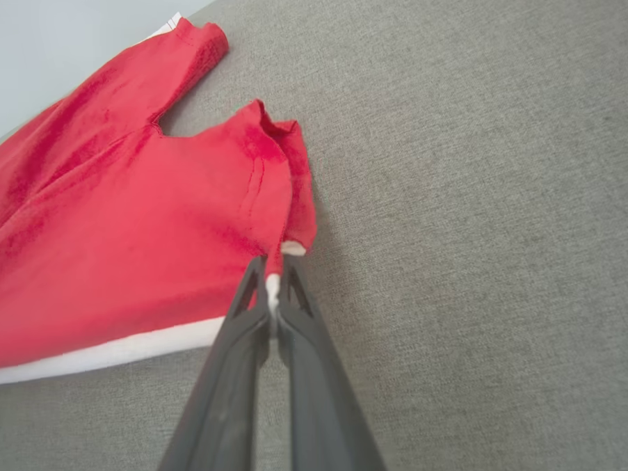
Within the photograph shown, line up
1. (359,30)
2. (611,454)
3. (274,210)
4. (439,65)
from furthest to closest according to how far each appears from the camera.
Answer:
(359,30) → (439,65) → (274,210) → (611,454)

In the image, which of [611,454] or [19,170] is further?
[19,170]

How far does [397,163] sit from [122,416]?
0.195m

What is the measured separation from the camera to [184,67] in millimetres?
270

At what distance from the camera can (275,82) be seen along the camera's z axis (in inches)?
9.30

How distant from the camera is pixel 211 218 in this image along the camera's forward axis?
17.9 cm

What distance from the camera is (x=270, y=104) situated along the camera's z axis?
22.7 cm

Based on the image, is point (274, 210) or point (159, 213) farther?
point (159, 213)

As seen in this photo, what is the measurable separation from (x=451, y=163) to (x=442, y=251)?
0.044m

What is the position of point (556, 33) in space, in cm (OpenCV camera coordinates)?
(12.2, -10.2, 18.2)

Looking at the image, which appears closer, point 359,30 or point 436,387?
point 436,387

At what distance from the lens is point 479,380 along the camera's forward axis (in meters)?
0.128

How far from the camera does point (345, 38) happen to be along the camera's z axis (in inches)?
9.22

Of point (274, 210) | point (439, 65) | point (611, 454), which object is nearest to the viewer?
point (611, 454)

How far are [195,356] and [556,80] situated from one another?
22.0 cm

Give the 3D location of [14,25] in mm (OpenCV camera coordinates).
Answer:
(-479, -339, 506)

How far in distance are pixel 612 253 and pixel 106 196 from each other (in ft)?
0.902

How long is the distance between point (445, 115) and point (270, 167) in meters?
0.093

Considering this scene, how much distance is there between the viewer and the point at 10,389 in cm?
19.7

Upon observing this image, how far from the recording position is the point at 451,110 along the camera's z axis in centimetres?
17.9

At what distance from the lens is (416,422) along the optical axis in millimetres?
130

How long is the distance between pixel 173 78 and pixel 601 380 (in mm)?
317

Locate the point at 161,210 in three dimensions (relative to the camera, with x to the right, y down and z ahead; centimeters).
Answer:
(-9.2, -1.5, 19.9)
